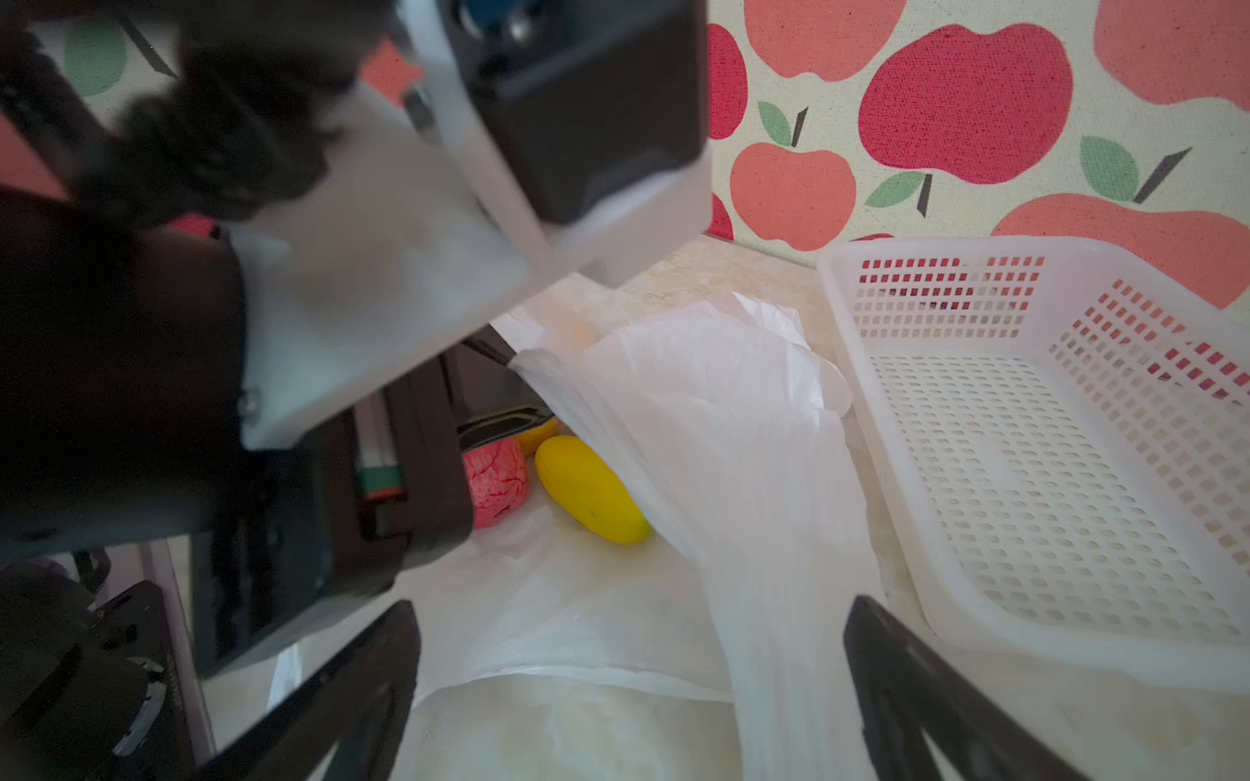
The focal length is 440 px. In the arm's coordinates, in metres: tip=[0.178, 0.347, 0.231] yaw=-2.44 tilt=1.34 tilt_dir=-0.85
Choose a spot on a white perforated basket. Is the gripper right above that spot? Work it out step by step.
White perforated basket: pixel (1055, 474)
Going straight down, the gripper lands: below the image
Offset right in the image ~ 0.328 m
Offset up in the image ~ 0.174 m
Image right, in the arm's axes = (cos(yaw), sin(yaw)) = (cos(-2.44), sin(-2.44)) = (-0.764, -0.645)
Image up, in the arm's axes = (-sin(yaw), cos(yaw)) = (0.645, -0.764)
Move = offset right * image right + offset up * image up = 0.328 * (-0.764, -0.645) + 0.174 * (0.645, -0.764) = (-0.138, -0.344) m
Target = tip + move = (0.178, 0.347) + (-0.138, -0.344) = (0.040, 0.003) m
Length of the move = sqrt((-0.138)**2 + (-0.344)**2) = 0.371 m
Lined up (within 0.02 m)? 0.371 >= 0.02, so no
